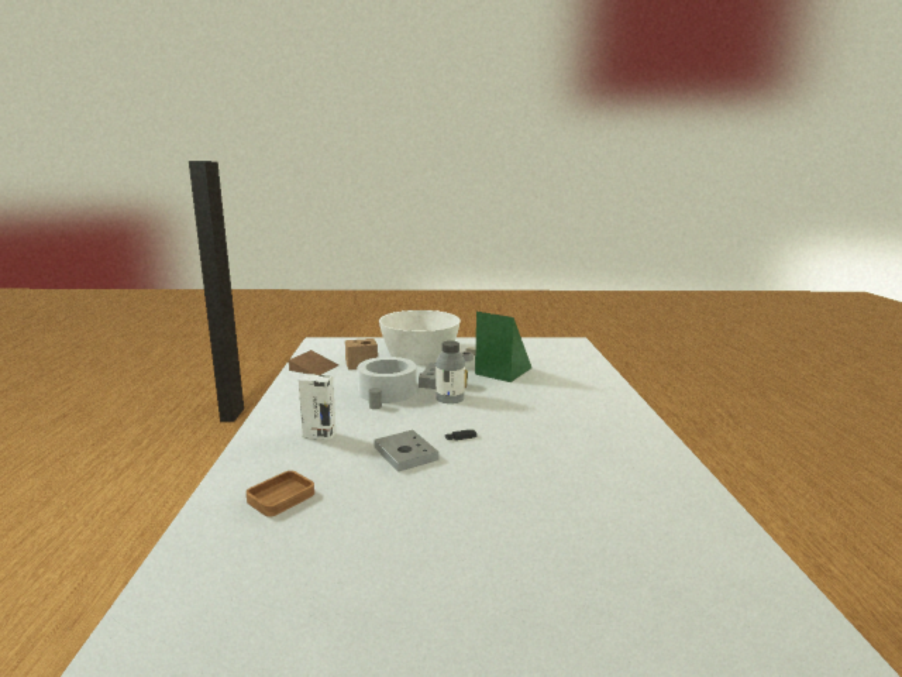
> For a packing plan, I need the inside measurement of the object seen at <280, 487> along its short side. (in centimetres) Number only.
4.8
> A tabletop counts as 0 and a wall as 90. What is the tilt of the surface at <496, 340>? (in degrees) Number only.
90
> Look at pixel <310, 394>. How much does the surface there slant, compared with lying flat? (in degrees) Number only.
90
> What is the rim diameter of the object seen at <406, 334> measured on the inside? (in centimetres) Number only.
16.5
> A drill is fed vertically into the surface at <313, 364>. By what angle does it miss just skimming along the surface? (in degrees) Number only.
73
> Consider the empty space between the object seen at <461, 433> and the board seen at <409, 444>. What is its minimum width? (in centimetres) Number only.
3.8
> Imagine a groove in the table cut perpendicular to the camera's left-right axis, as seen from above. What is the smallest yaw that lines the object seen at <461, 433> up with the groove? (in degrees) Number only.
71
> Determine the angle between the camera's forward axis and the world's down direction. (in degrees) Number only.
73
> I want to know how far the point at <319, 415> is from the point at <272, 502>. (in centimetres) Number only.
17.2
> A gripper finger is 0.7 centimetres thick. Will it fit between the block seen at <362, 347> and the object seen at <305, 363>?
Yes
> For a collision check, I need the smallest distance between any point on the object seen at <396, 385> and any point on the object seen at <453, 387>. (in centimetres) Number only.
3.9
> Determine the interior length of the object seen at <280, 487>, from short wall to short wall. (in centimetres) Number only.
6.2
